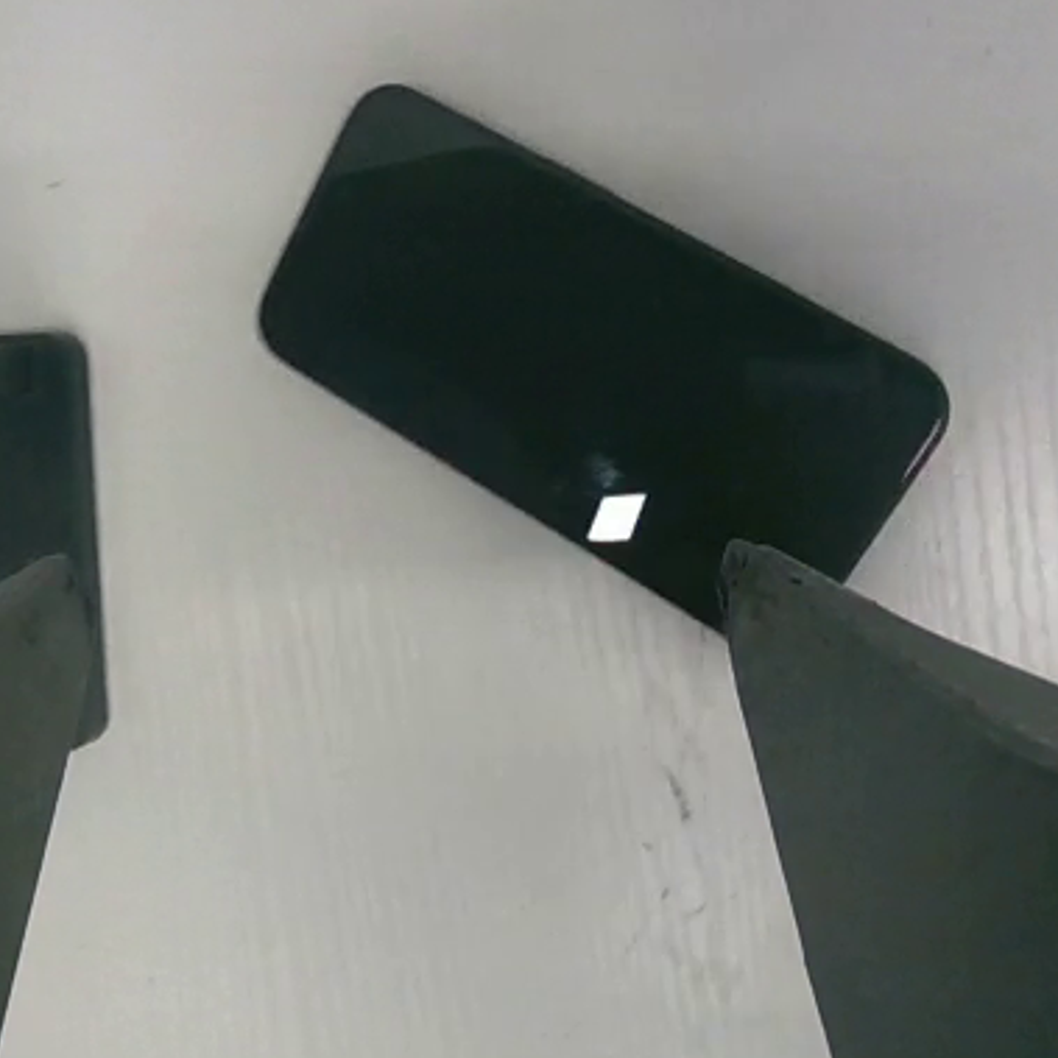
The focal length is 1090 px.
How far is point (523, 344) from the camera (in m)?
0.245
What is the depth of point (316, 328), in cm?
26.2
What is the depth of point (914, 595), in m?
0.229
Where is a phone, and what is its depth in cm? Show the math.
Pixel: (607, 378)
Edges: (303, 213), (881, 529)
Apparent span = √((881 − 303)² + (529 − 213)²) = 659 px
Real span ≈ 14.7 cm
Depth = focal length × real span / apparent span = 1090 × 14.7 / 659 = 24.3 cm
